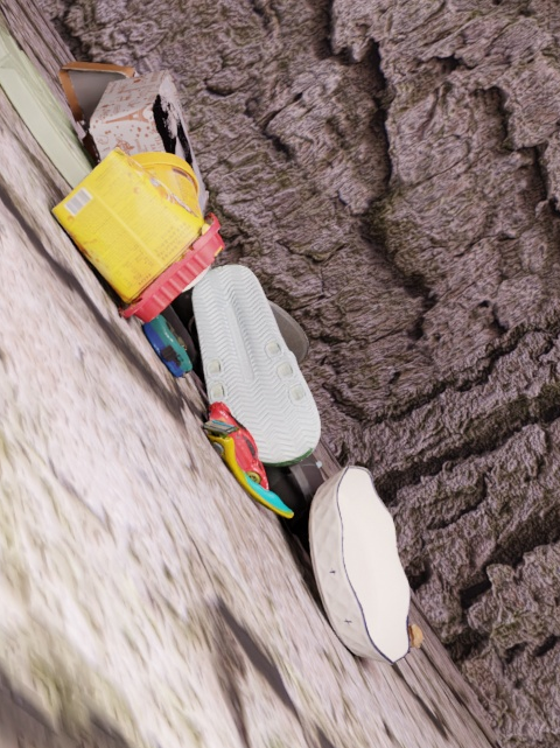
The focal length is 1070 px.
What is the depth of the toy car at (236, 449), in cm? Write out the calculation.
Edges: (208, 412), (268, 483)
Physical span ≈ 9.2 cm
Apparent span = sqrt((268 - 208)^2 + (483 - 412)^2) = 93 px
Depth = focal length * physical span / apparent span = 1070 * 9.2 / 93 = 105.8 cm
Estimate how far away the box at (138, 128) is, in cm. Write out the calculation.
Edges: (60, 68), (206, 209)
Physical span ≈ 24.7 cm
Apparent span = sqrt((206 - 60)^2 + (209 - 68)^2) = 203 px
Depth = focal length * physical span / apparent span = 1070 * 24.7 / 203 = 130.2 cm
